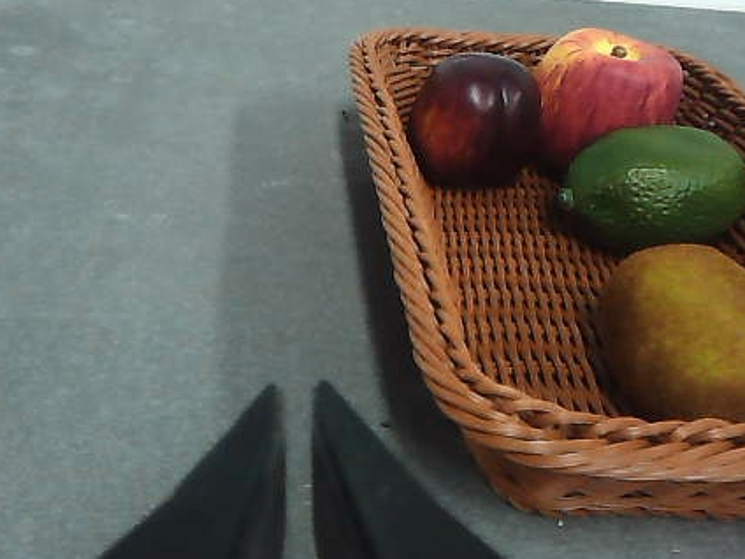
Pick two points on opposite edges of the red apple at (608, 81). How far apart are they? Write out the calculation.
Physical size ≈ 6.5 cm
Edge pixels: (542, 109), (672, 56)
Size in the image = √((672 − 542)² + (109 − 56)²) = 140 px
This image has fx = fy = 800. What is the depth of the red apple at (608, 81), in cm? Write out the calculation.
Depth = focal length × physical size / size in the image = 800 × 6.5 / 140 = 37.1 cm
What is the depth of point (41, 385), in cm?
27.4
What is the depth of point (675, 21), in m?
0.696
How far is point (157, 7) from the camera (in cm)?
60.6
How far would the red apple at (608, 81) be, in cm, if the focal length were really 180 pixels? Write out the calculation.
Depth = focal length × physical size / size in the image = 180 × 6.5 / 140 = 8.4 cm
